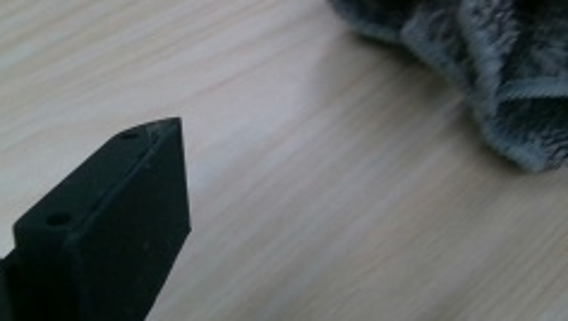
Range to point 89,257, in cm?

Roughly 6.9 cm from the viewpoint.

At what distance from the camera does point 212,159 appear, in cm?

Maybe 14.8 cm.

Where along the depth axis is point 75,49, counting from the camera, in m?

Maybe 0.165 m.

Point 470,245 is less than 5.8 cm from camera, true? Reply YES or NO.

NO

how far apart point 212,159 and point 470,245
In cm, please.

Around 7.5 cm, point to point.

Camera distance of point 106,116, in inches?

Depth: 6.1 in.

